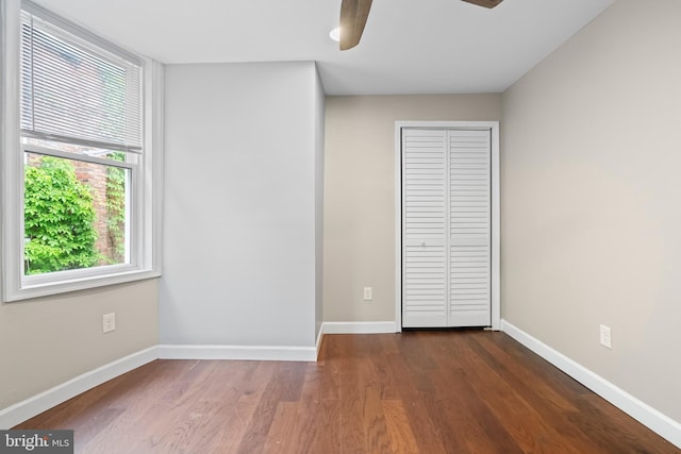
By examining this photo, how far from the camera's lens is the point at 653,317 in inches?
68.8

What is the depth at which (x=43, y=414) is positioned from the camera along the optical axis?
1.89 meters

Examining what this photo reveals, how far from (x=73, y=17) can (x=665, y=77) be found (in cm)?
337

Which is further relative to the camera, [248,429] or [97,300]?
[97,300]

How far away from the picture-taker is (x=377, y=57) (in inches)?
101

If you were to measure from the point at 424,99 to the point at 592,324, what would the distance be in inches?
93.1

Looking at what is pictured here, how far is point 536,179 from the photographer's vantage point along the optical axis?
2766 mm

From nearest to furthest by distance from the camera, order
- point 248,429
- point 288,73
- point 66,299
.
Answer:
point 248,429
point 66,299
point 288,73

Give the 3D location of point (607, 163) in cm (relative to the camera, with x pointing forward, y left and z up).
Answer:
(205, -163, 39)

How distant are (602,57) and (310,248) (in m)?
2.29

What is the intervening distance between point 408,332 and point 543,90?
95.0 inches

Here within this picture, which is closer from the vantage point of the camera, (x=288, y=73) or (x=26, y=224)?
(x=26, y=224)

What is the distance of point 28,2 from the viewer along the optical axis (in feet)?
6.29

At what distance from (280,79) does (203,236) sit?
1.39 m

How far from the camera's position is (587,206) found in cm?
220

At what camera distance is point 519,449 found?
5.20 feet

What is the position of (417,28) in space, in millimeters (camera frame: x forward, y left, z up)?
(2178, -502, 1295)

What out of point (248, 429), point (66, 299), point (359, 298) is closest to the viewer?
point (248, 429)

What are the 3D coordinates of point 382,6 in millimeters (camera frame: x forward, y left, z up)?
(1967, -247, 1295)

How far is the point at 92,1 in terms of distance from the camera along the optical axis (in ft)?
6.38

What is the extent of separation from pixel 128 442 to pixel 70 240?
1.33 m

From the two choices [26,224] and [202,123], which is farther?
[202,123]

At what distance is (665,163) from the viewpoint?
1.68 meters
